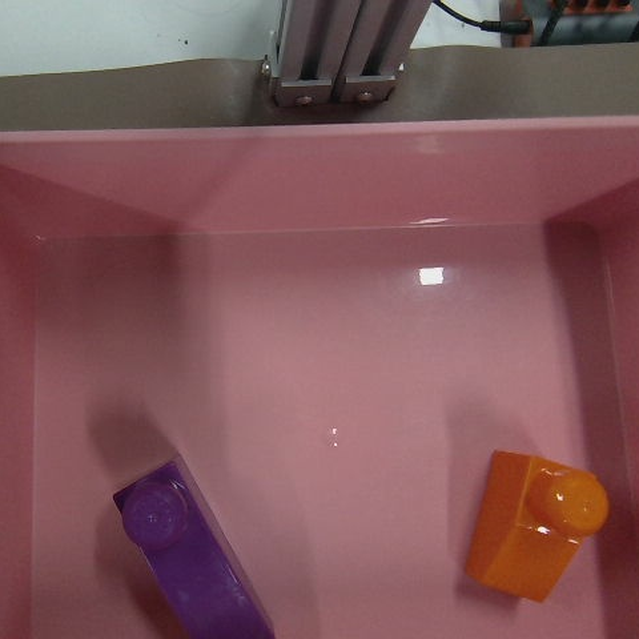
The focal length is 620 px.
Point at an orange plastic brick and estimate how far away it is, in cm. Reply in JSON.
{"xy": [534, 526], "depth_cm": 27.3}
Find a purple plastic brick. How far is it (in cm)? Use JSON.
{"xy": [192, 558], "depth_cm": 27.0}
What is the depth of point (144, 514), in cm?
25.5
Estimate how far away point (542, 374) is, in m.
0.322
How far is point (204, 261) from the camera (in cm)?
33.1
